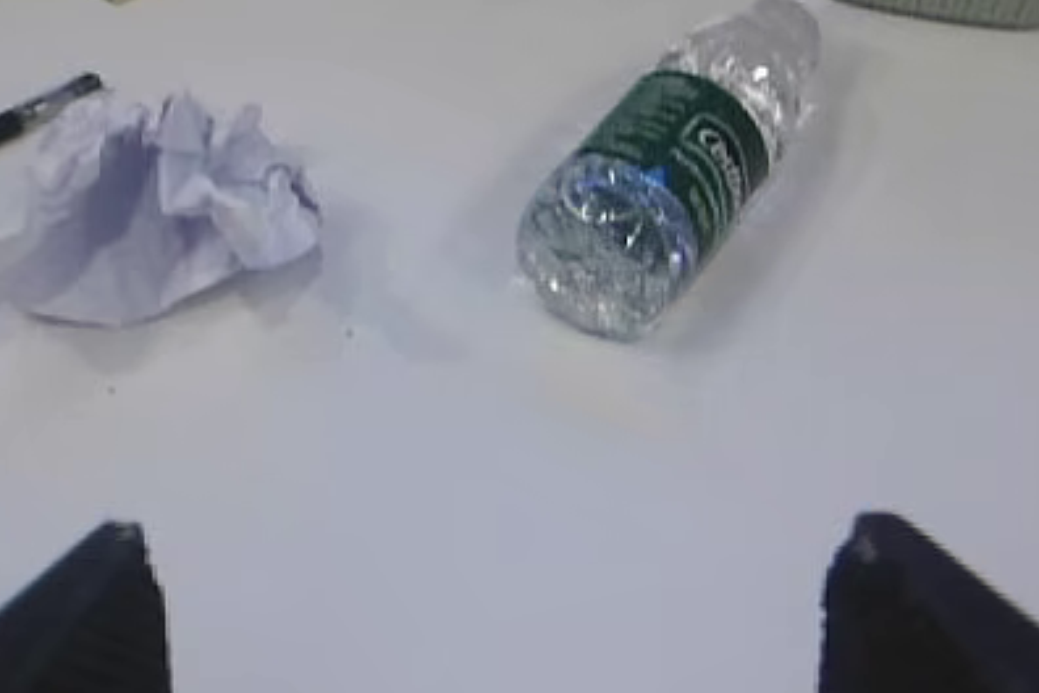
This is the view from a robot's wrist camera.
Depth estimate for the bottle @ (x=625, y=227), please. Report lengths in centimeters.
42.0 cm
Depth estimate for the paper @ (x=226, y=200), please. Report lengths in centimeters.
39.8 cm
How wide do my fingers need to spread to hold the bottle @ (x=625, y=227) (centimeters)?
5.5 cm
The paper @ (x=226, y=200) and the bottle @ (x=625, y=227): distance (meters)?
0.128 m
